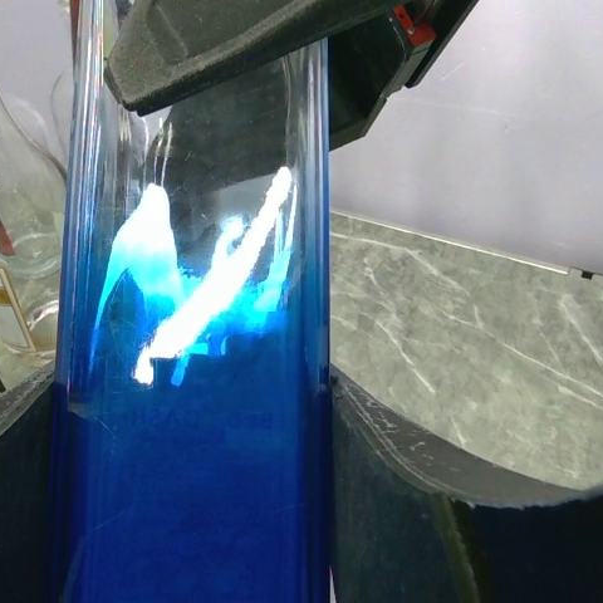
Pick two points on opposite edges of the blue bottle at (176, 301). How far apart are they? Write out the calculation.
Real span ≈ 6.1 cm
Edges: (60, 301), (327, 301)
Span in pixels = 327 − 60 = 267 px
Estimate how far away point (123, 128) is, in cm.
12.7
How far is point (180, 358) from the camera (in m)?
0.117
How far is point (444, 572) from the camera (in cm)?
6.0
